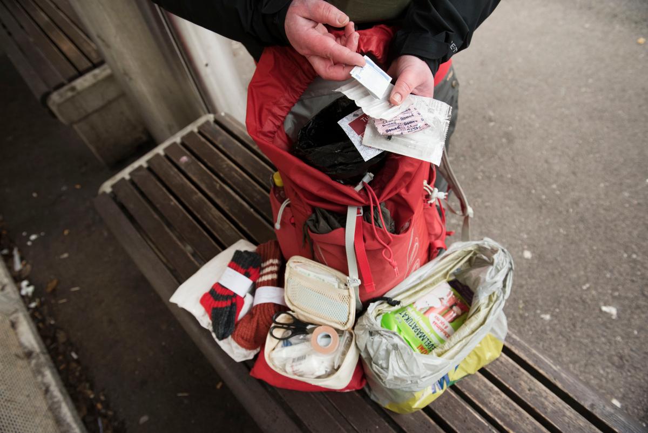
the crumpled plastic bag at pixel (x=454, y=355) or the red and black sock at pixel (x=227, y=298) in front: crumpled plastic bag
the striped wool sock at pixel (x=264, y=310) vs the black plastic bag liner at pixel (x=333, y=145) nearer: black plastic bag liner
